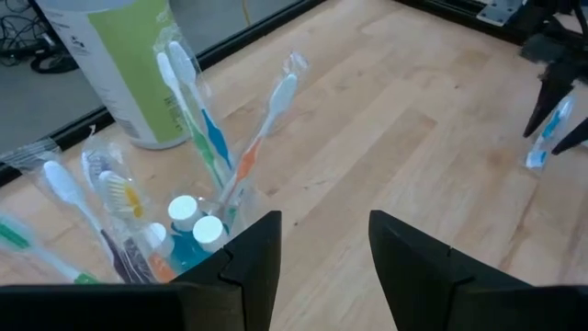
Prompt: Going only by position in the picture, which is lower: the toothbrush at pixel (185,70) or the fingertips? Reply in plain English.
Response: In the picture, the fingertips appear lower than the toothbrush at pixel (185,70).

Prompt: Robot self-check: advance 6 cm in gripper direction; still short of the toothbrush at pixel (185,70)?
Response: yes

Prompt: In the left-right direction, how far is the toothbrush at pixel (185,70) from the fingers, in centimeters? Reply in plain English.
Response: 9.6 cm to the left or so.

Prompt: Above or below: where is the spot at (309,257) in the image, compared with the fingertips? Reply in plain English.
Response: In the image, the spot at (309,257) is below the fingertips.

